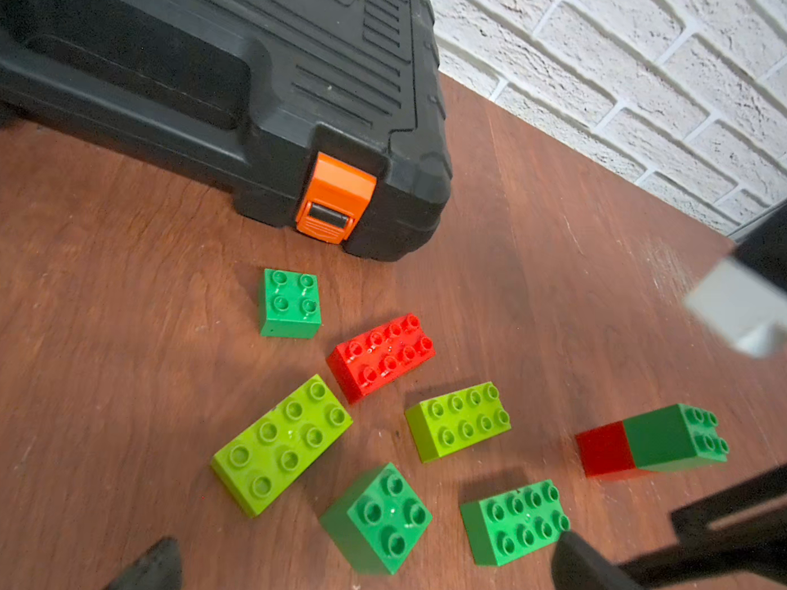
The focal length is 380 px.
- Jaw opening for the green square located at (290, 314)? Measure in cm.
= 3.2
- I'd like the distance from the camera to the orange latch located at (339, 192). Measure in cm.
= 22.1
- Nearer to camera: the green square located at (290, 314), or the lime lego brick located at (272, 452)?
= lime lego brick
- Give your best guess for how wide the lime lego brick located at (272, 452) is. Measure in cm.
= 3.1
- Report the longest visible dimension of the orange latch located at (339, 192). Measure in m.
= 0.051
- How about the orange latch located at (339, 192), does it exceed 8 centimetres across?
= No
